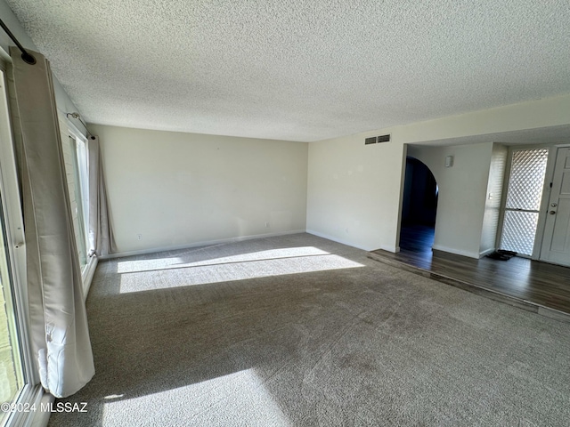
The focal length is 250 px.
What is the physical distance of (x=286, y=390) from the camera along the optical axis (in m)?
1.72

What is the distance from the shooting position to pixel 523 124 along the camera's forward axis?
9.68 feet

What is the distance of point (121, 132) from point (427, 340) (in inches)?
214

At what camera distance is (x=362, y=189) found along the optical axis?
5141 millimetres

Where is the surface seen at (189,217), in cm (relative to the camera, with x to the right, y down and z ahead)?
(-201, 8, 523)

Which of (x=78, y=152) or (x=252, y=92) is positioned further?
(x=78, y=152)

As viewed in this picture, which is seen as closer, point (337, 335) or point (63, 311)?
point (63, 311)

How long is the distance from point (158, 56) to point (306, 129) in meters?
3.06

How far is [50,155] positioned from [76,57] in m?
1.07

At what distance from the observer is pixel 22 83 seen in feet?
4.43

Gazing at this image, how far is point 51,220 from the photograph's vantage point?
1.46 m

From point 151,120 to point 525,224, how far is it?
21.9 ft

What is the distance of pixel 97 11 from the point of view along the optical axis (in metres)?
1.40

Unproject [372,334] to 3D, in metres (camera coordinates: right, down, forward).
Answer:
(0.82, 1.14, 2.34)

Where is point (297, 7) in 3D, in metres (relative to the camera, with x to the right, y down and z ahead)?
(0.07, -1.12, 1.36)

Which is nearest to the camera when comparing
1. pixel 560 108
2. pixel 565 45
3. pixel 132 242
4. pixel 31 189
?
pixel 31 189

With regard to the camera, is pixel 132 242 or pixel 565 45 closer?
pixel 565 45

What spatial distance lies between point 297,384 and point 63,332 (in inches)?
60.8

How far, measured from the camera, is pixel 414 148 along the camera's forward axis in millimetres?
5055

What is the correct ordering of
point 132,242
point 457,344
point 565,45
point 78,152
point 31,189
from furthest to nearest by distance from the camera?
point 132,242 > point 78,152 > point 457,344 > point 565,45 > point 31,189

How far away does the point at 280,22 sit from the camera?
150 centimetres

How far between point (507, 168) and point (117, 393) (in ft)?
20.7

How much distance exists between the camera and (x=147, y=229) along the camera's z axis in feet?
15.9
